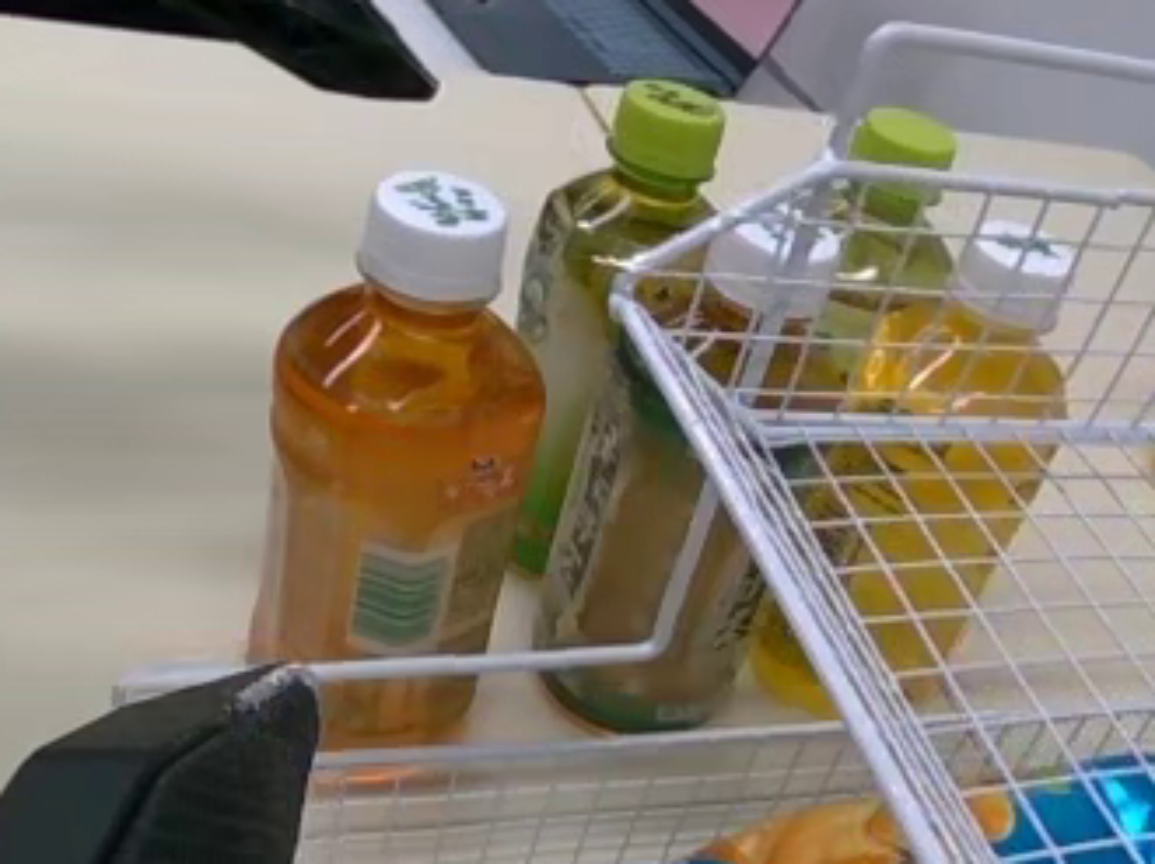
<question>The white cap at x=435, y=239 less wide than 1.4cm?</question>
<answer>No</answer>
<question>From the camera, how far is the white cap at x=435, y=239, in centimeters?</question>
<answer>~27.4cm</answer>
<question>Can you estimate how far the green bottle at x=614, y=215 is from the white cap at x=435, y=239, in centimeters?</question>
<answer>~9.5cm</answer>
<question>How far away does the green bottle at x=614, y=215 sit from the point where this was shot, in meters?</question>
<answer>~0.359m</answer>
